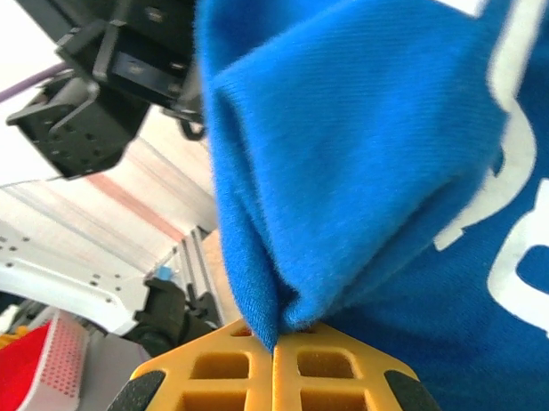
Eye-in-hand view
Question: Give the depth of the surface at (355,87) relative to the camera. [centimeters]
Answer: 6.7 cm

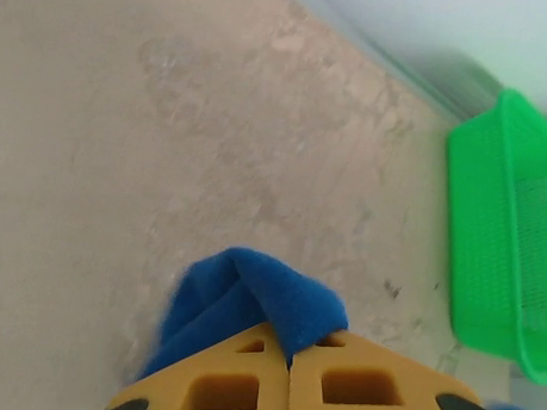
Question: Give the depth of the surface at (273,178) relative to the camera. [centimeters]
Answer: 42.0 cm

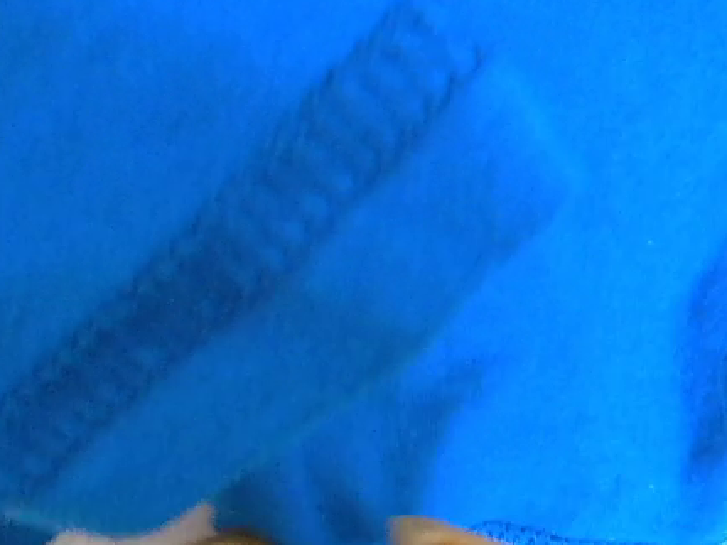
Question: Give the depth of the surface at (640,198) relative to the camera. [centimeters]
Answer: 10.2 cm

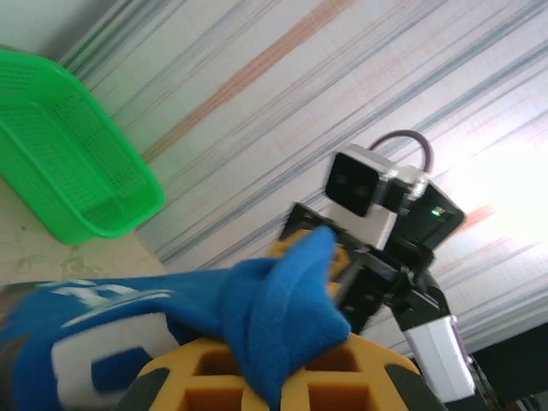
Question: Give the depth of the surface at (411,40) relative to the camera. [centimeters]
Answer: 64.4 cm

